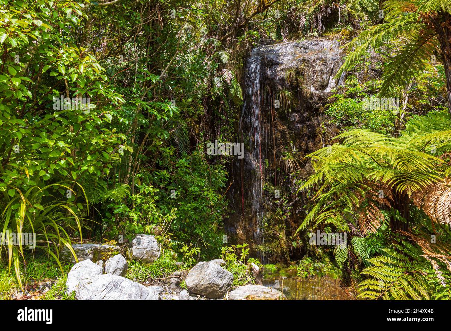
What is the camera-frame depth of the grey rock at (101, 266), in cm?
290.6
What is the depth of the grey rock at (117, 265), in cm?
288.5
